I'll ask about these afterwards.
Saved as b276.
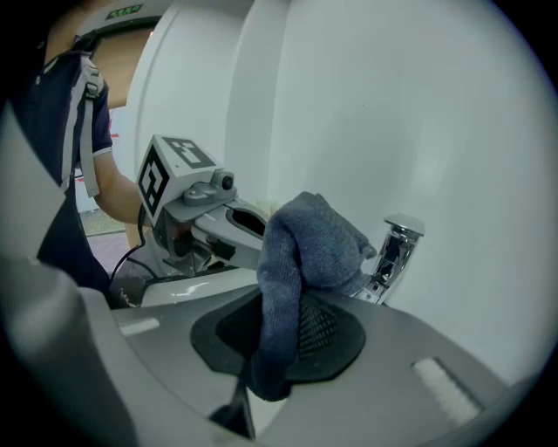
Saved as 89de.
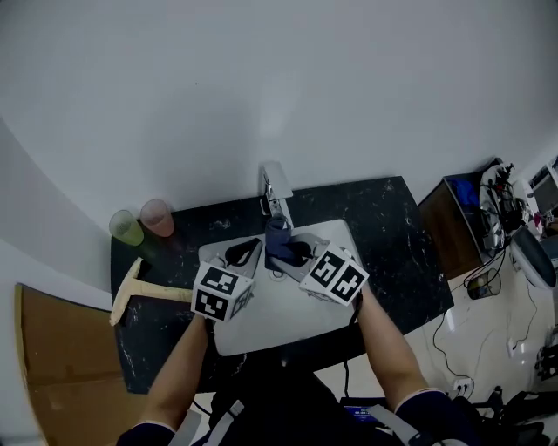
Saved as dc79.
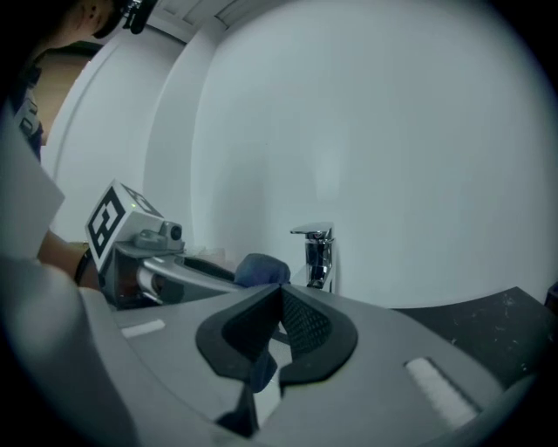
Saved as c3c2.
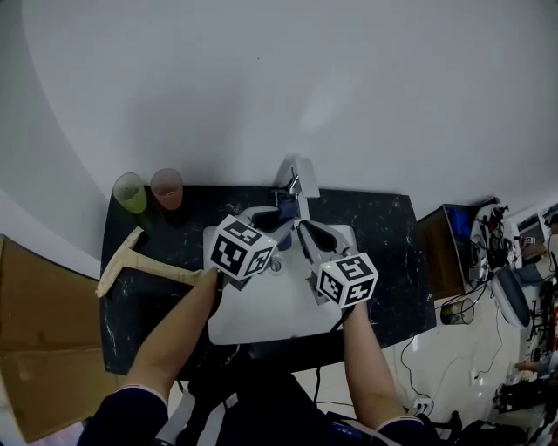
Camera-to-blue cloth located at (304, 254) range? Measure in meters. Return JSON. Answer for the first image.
{"value_m": 0.089}
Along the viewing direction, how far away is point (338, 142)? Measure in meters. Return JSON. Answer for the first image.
{"value_m": 0.271}
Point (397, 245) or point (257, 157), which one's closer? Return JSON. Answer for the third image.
{"value": "point (397, 245)"}
